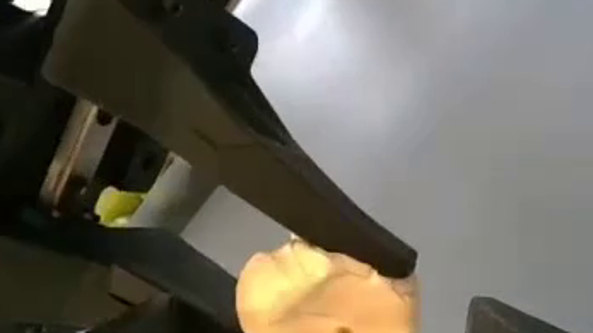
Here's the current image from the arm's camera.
Q1. Which is the closer of the two, the spot at pixel (546, 7) or the off-white garlic bulb at (327, 309)?
A1. the off-white garlic bulb at (327, 309)

Q2. The spot at pixel (226, 176) is how far from the camera? Give it in m.
A2. around 0.097 m

Q3. Find the depth of the spot at pixel (546, 108). Give it in m.
A3. around 0.346 m

Q4. Between the spot at pixel (86, 140) and the spot at pixel (583, 62), which is at greater depth?
A4. the spot at pixel (583, 62)

Q5. Depth of the spot at pixel (486, 82) minus depth of the spot at pixel (204, 168)? Give it in m.
A5. around 0.281 m

